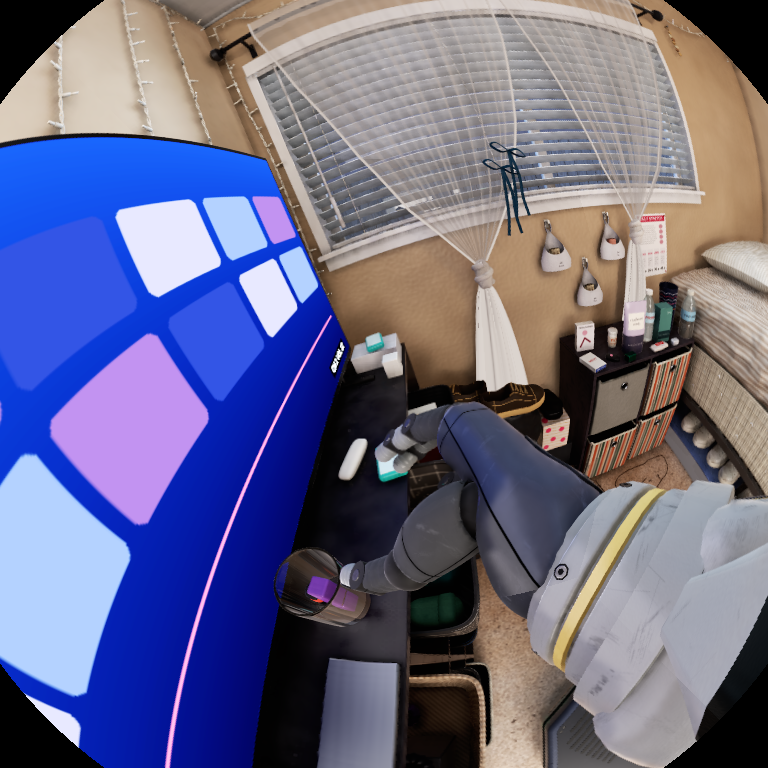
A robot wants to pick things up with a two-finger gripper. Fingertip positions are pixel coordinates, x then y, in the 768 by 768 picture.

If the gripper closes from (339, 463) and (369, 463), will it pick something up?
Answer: Yes

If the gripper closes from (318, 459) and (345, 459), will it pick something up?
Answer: No

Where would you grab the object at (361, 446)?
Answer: [[337, 463], [371, 463]]

